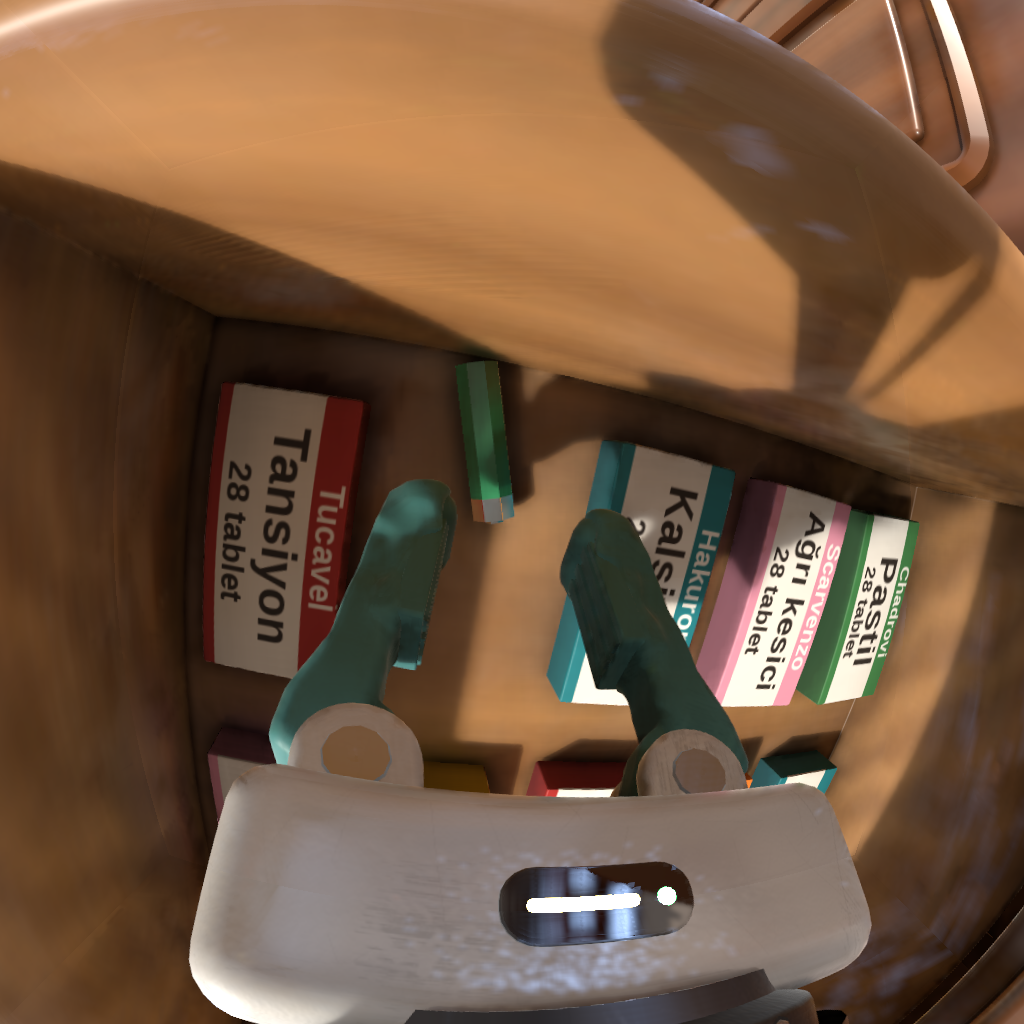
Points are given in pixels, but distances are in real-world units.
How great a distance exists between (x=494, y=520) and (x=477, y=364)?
0.048 meters

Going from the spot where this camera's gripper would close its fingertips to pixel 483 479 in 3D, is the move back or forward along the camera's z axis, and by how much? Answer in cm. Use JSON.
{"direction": "forward", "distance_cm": 3.1}

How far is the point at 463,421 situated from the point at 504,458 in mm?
17

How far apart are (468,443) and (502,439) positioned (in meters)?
0.011

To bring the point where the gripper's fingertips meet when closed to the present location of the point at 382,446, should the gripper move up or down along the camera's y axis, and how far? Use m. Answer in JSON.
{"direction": "up", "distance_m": 0.027}

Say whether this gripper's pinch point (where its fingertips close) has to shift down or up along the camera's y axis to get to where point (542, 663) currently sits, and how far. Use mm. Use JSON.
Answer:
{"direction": "down", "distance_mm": 51}

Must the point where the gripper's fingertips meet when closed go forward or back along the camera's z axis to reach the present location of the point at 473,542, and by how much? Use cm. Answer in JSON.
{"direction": "forward", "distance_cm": 4.8}

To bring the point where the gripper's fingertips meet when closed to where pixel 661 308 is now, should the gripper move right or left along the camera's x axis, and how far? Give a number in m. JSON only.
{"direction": "right", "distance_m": 0.024}

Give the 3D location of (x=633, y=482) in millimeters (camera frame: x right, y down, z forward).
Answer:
(38, -9, 156)

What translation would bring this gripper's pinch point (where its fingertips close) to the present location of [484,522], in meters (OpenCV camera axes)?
(-0.009, -0.002, 0.047)

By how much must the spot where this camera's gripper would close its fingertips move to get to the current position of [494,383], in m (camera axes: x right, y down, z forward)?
(-0.005, -0.045, 0.028)

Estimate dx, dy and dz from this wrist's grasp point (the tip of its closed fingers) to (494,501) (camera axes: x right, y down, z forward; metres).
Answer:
(-0.005, -0.009, 0.033)

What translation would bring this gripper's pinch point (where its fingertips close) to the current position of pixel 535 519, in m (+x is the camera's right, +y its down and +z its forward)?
(0.008, -0.003, 0.050)

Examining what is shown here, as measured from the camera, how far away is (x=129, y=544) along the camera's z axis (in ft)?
0.368

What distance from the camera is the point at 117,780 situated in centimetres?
10.1

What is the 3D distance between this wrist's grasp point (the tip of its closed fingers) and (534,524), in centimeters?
5.1

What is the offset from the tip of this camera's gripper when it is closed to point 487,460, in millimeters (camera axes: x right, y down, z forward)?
(-7, -21, 30)

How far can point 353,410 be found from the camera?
0.451 feet

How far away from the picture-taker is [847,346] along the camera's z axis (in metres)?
0.063

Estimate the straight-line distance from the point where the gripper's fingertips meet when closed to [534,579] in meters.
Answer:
0.057
